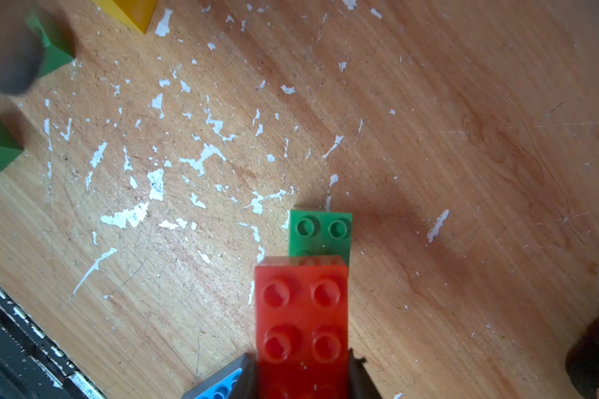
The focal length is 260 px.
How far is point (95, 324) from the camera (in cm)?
20.9
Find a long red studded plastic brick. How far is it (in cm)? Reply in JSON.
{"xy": [300, 285], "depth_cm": 8.4}
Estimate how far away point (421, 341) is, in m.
0.214
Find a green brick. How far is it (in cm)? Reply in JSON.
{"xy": [320, 231], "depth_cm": 12.5}
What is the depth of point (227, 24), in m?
0.192
